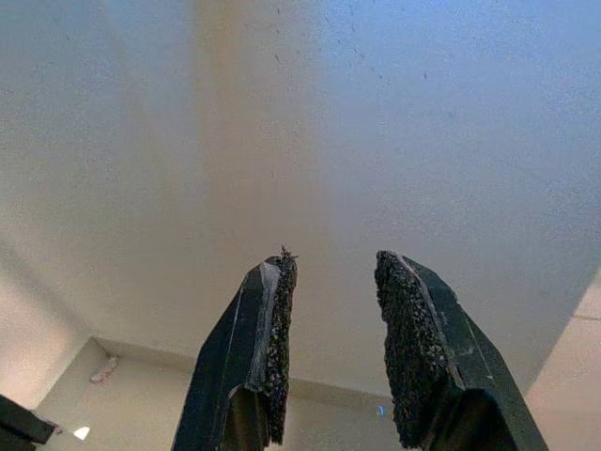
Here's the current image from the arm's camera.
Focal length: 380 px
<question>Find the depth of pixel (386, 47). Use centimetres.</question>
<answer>27.0 cm</answer>
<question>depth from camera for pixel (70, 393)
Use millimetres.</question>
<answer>864 mm</answer>
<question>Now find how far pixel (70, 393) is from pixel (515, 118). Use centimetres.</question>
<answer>101.2 cm</answer>
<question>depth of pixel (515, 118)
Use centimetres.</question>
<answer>27.6 cm</answer>
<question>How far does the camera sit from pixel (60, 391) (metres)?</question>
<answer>0.870 m</answer>
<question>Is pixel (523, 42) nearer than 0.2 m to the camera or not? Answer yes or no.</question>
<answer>No</answer>
